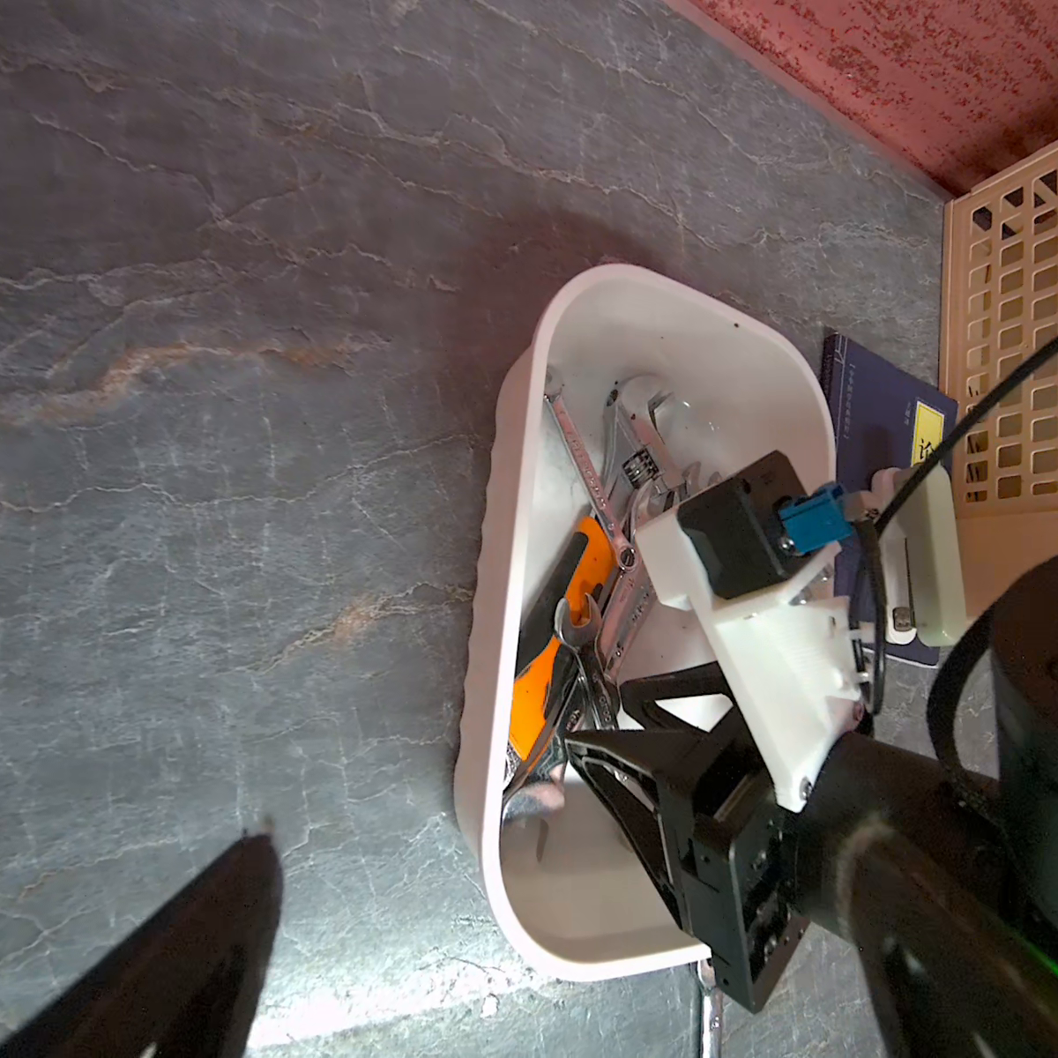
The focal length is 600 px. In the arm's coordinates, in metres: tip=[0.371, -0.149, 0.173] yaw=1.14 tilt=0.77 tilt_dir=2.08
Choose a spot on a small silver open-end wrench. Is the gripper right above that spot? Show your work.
Small silver open-end wrench: at (609, 516)
Going straight down, the gripper lands at: (358, 711)
Offset right in the picture ≈ 0.110 m
Offset up in the picture ≈ 0.079 m
Picture right, in the arm's axes = (cos(yaw), sin(yaw)) = (cos(1.14), sin(1.14)) = (0.418, 0.909)
Picture up, in the arm's axes = (-sin(yaw), cos(yaw)) = (-0.909, 0.418)
Move = offset right × picture right + offset up × picture up = 0.110 × (0.418, 0.909) + 0.079 × (-0.909, 0.418) = (-0.026, 0.133) m
Goal = tip + move = (0.371, -0.149) + (-0.026, 0.133) = (0.345, -0.016) m
Length of the move = √((-0.026)² + 0.133²) = 0.136 m
Lined up (within 0.02 m)? 0.136 ≥ 0.02, so no
